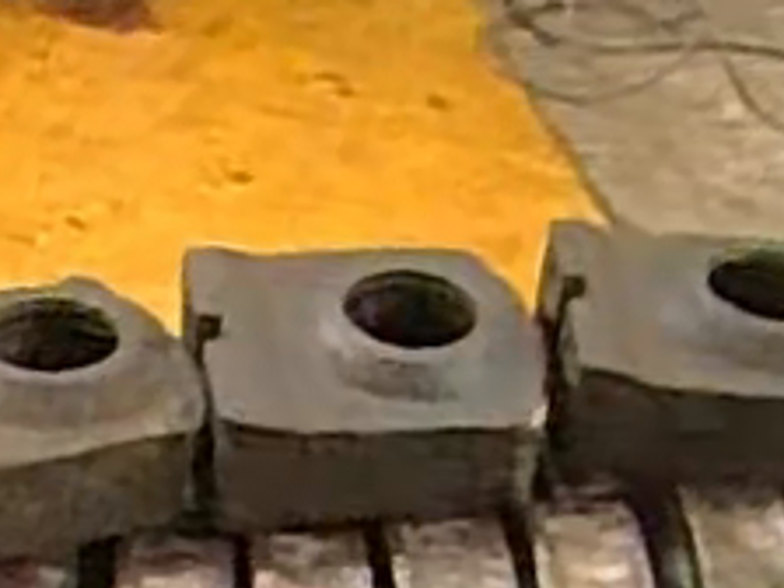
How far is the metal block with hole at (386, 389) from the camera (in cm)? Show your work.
Edge pixels: (205, 389), (544, 389)
Physical size ≈ 18.4 cm
Apparent size = 544 − 205 = 339 px
Focal length ≈ 2000 px
Depth = focal length × physical size ÷ apparent size = 2000 × 18.4 ÷ 339 = 108.6 cm
